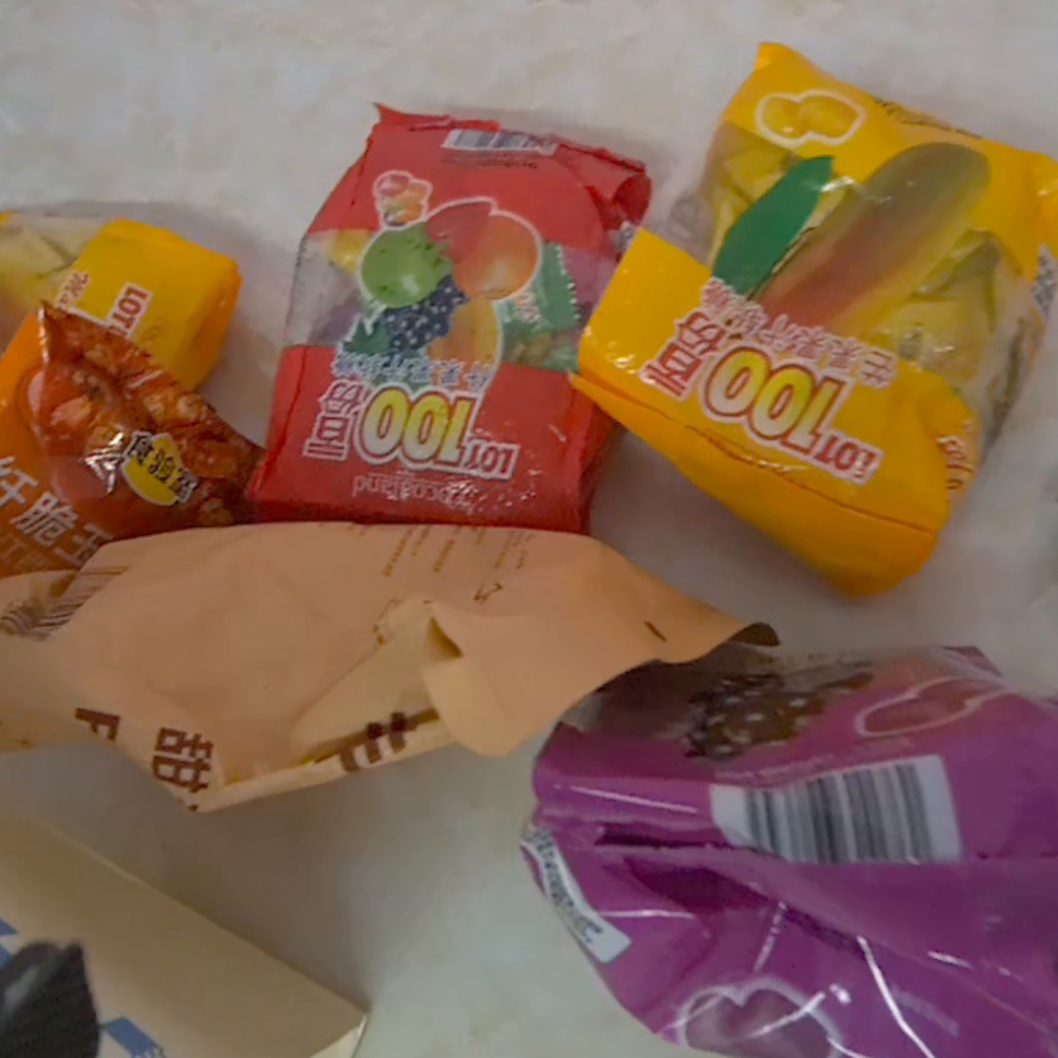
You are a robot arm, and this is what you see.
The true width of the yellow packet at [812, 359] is 5 in.
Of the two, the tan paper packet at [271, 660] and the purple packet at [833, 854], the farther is the tan paper packet.
